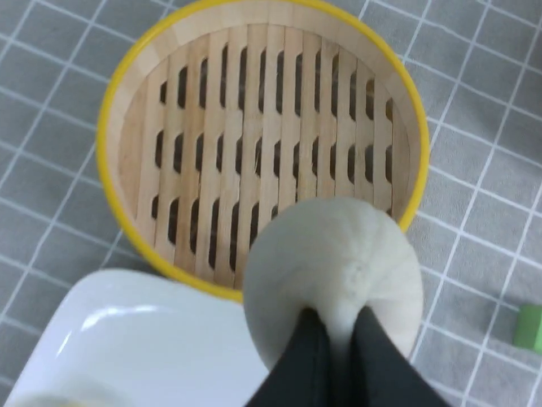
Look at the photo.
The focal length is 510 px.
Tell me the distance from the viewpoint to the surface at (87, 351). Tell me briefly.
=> About 35 centimeters.
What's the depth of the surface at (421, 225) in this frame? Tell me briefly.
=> 38 centimeters.
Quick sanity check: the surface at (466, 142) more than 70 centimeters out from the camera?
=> No
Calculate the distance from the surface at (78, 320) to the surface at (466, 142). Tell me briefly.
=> Close to 31 centimeters.
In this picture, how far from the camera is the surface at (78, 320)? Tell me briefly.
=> Approximately 35 centimeters.
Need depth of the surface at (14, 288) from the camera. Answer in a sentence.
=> That's 36 centimeters.
